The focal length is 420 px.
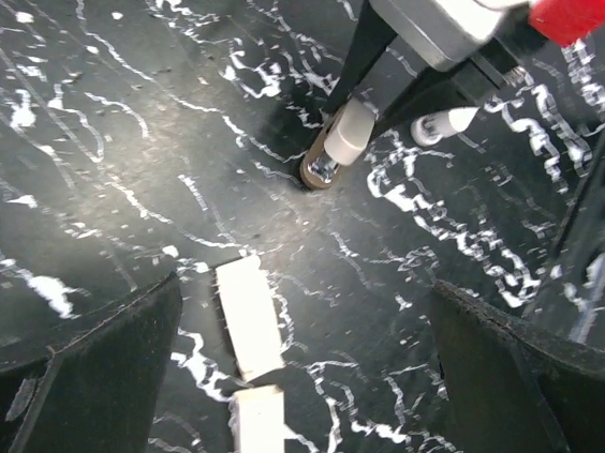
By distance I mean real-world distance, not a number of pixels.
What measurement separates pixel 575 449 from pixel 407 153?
0.973 feet

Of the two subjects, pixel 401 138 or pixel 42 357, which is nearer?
pixel 42 357

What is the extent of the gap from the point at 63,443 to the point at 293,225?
228mm

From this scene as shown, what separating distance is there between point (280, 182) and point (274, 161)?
0.015 meters

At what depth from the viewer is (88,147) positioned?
0.247 m

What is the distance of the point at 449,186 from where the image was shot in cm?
36.2

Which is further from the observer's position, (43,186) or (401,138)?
(401,138)

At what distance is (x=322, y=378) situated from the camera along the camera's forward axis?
304 mm

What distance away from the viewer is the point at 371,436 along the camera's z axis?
0.319 metres

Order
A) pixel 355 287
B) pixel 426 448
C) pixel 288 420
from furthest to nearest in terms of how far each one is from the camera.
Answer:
pixel 426 448 → pixel 355 287 → pixel 288 420

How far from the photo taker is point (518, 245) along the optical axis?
1.297 ft

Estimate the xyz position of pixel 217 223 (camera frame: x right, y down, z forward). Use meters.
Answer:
(-0.056, -0.002, 0.277)

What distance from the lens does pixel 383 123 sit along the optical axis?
0.911ft

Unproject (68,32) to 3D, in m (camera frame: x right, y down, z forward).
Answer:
(-0.136, -0.113, 0.246)

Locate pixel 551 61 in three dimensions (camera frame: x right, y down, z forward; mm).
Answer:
(254, -169, 425)

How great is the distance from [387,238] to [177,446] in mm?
208

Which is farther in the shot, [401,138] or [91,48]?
[401,138]

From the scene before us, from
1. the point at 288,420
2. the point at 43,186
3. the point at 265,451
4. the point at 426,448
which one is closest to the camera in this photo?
the point at 43,186

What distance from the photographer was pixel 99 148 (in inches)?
9.83

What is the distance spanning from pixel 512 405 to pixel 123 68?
0.871ft

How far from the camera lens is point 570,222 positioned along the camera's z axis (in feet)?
1.407

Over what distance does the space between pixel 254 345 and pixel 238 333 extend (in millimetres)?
13

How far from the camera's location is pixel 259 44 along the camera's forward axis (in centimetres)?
29.4
